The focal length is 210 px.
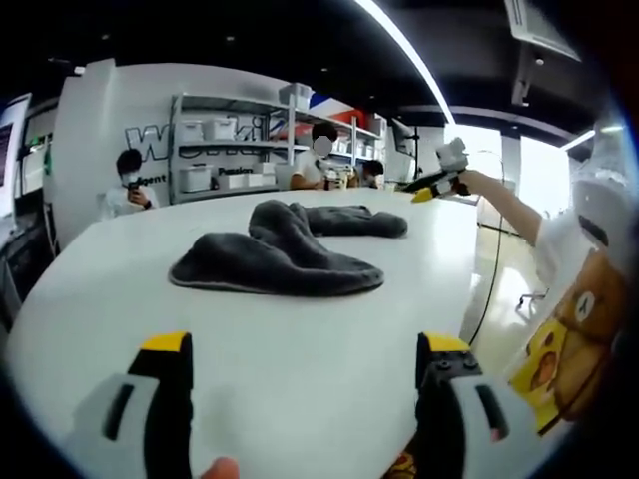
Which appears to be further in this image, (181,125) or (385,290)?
(181,125)

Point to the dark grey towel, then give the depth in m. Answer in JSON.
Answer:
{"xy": [283, 257], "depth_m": 0.260}

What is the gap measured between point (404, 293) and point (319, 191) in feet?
4.136

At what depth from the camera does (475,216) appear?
0.875 metres

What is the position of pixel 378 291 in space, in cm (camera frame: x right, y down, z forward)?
(8.3, 6.6, 25.0)

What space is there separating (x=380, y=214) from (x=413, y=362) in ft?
1.289

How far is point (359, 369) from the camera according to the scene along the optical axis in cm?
13.9

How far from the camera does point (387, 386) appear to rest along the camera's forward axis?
4.74 inches

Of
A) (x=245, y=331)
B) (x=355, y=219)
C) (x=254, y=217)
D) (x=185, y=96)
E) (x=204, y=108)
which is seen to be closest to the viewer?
(x=245, y=331)

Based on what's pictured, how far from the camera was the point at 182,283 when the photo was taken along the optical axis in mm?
242

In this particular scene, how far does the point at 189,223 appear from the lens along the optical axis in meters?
0.559

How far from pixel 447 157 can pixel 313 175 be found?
1.376 m

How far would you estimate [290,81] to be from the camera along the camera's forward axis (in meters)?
3.025

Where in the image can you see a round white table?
(120, 299)

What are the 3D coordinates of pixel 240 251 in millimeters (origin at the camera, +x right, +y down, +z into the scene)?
(-92, 16, 256)

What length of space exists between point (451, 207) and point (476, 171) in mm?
904

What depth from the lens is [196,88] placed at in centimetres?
198.3

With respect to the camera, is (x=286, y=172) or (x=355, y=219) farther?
(x=286, y=172)

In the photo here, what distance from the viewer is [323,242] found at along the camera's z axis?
420 millimetres
